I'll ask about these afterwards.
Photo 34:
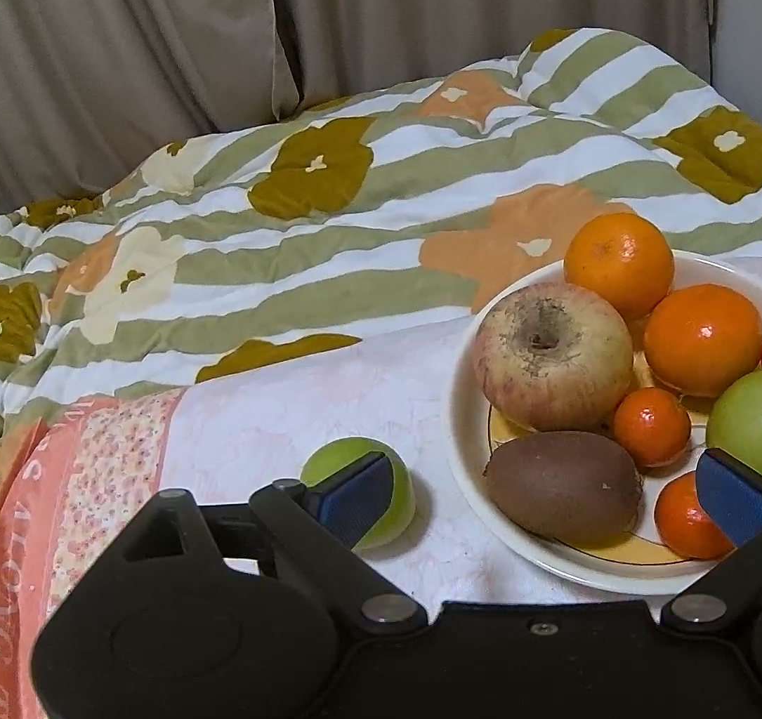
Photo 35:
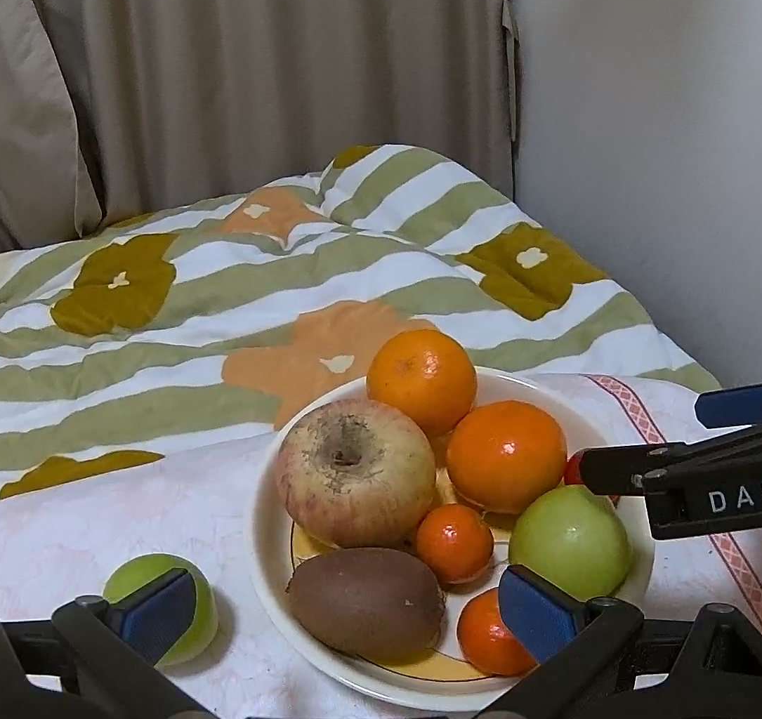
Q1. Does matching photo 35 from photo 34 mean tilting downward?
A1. No.

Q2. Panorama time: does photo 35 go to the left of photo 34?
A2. No.

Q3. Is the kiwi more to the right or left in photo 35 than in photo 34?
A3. Left.

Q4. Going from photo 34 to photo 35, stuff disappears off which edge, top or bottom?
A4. Bottom.

